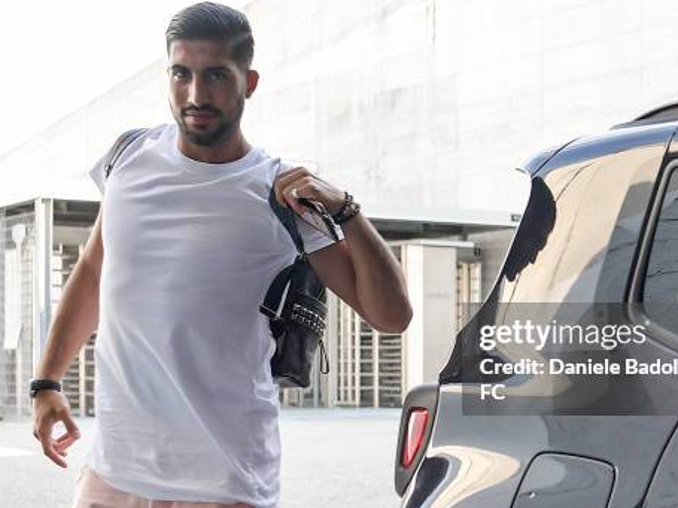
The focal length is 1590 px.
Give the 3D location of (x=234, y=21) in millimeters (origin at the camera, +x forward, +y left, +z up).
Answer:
(3005, 197, 439)

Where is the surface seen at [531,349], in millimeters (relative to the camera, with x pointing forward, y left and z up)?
(2689, -326, -162)

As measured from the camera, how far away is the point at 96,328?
3.30 m

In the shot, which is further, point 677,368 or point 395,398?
point 395,398

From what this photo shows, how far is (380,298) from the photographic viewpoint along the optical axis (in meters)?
2.85

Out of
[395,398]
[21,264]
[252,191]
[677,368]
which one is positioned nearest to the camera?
[677,368]

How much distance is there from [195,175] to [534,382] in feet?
2.49

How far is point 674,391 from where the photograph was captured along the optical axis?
2442mm

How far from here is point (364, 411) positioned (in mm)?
22743

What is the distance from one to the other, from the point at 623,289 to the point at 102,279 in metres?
0.99

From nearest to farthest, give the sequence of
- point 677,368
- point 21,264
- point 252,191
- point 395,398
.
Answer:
point 677,368 < point 252,191 < point 21,264 < point 395,398

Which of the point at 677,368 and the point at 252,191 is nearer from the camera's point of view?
the point at 677,368

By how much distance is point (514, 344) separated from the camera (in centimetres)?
273

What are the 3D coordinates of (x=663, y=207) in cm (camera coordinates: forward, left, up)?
(260, -53, 8)

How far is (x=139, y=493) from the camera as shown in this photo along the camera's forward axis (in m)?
2.83

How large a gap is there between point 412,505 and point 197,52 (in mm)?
922

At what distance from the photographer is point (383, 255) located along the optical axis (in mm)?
2843

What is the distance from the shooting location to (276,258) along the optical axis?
115 inches

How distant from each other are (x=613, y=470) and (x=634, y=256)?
14.2 inches

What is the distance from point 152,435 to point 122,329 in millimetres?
206

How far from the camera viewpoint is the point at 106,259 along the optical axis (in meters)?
3.00

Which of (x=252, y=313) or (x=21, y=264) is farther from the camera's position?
(x=21, y=264)

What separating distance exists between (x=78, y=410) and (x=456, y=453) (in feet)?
62.5
